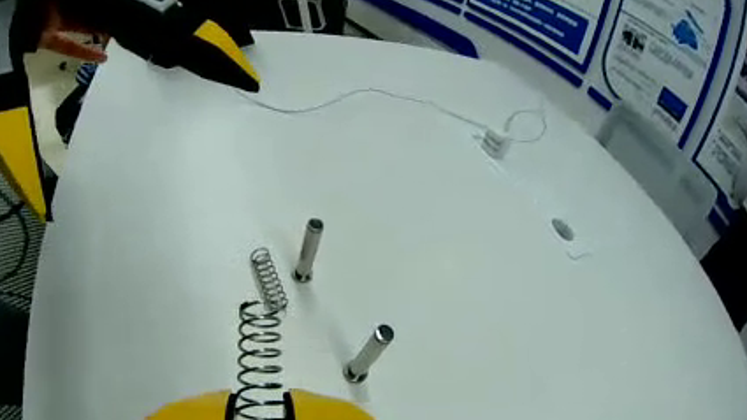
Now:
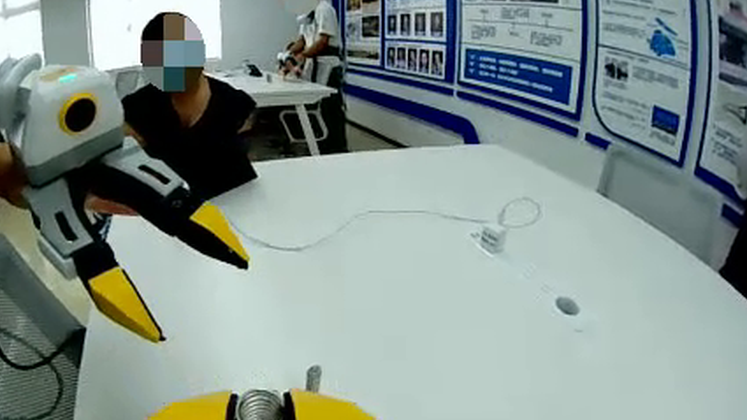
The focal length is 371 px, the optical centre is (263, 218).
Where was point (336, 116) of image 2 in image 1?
[336, 11]
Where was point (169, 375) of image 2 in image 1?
[143, 225]
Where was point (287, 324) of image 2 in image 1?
[277, 182]
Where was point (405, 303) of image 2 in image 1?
[402, 182]
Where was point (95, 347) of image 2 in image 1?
[64, 195]
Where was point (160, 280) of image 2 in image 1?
[142, 128]
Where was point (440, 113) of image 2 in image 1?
[443, 28]
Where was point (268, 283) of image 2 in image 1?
[255, 137]
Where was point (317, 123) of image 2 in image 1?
[316, 13]
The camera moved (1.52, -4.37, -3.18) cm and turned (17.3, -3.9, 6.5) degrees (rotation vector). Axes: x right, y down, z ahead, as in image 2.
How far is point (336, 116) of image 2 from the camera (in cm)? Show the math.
Same point in image 1: (336, 11)
Lens distortion: too large to triangulate
Estimated depth ≈ 270.1 cm
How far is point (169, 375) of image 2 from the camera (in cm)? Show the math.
Same point in image 1: (143, 225)
Lens distortion: too large to triangulate
Estimated depth ≈ 33.4 cm
